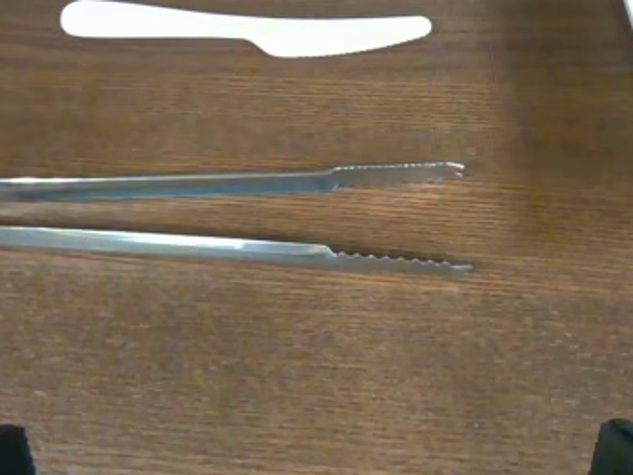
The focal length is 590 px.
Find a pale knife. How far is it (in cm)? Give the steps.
Location: (242, 30)
Edges: (60, 22), (411, 40)
Size in pixels = sqrt((411 - 60)^2 + (40 - 22)^2) = 351 px
True size ≈ 17.0 cm
Distance from the camera = focal length * true size / size in pixels = 590 * 17.0 / 351 = 28.6 cm
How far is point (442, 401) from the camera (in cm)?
18.9
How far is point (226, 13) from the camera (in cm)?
27.9
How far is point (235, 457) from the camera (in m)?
0.19
